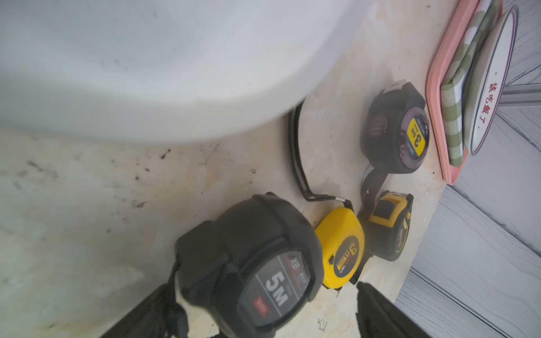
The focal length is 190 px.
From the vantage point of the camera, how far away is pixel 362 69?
15.2 cm

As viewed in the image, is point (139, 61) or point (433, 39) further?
point (433, 39)

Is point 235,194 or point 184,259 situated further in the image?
point 235,194

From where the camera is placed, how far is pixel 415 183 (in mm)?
298

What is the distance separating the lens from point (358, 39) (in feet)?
0.46

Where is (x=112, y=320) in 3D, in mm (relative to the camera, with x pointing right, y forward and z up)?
(-72, 87, -61)

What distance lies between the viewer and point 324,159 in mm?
150

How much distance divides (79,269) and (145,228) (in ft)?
0.09

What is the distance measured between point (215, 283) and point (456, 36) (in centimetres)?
36.1

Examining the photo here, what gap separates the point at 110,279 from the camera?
0.273ft

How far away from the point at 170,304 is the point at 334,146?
14.3cm

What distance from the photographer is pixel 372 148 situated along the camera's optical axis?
0.540 ft

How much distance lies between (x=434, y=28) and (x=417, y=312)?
1.645 feet

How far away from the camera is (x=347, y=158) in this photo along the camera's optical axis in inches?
6.65

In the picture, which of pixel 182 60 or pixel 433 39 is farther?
pixel 433 39

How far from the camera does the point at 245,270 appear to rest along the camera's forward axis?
3.03 inches

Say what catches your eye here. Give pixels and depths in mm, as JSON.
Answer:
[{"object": "yellow label", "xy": [416, 137], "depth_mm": 159}, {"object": "black tape measure", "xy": [257, 263], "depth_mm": 78}, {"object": "box wall", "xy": [146, 58], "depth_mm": 68}]

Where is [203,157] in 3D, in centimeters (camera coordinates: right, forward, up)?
(-3.2, 9.5, 1.0)
